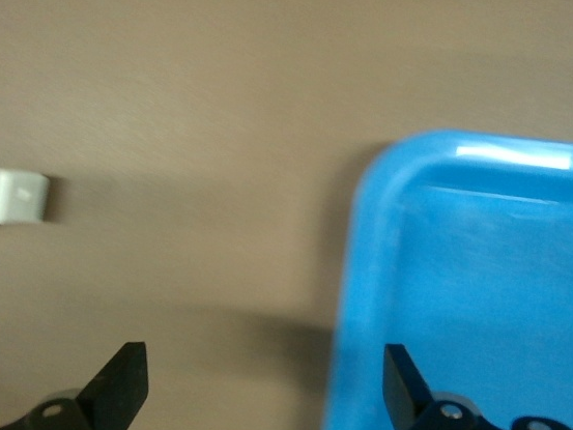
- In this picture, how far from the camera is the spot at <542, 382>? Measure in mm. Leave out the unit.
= 194
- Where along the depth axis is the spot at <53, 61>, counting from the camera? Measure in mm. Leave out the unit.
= 206
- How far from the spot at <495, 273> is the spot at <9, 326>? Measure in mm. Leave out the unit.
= 256
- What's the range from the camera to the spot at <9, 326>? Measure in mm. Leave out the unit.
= 219
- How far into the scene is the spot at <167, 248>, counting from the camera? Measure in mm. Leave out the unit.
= 208
